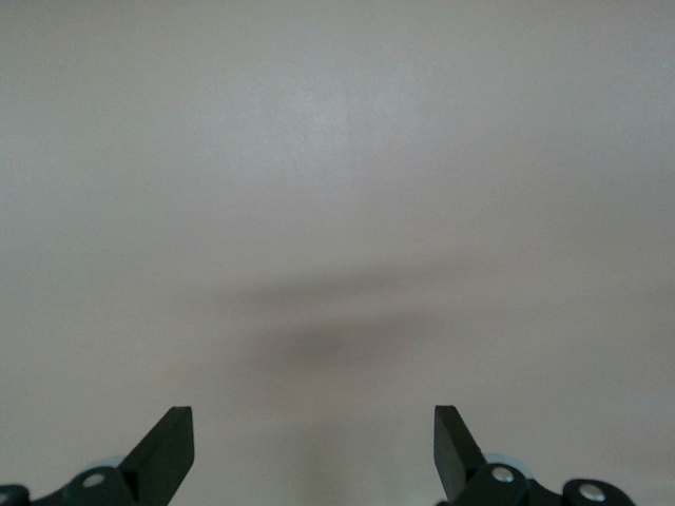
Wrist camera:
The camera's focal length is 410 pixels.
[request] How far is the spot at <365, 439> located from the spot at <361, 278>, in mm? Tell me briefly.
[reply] roughly 244mm
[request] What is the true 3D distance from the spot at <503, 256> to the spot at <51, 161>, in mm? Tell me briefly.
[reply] Close to 619mm.
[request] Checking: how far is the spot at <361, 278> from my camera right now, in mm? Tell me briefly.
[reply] Depth: 564mm.
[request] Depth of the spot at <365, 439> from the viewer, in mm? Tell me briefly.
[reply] Looks like 605mm.
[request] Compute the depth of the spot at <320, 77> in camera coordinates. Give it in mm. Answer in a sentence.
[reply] It's 519mm away.
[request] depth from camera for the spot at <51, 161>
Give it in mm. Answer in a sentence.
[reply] It's 533mm away.
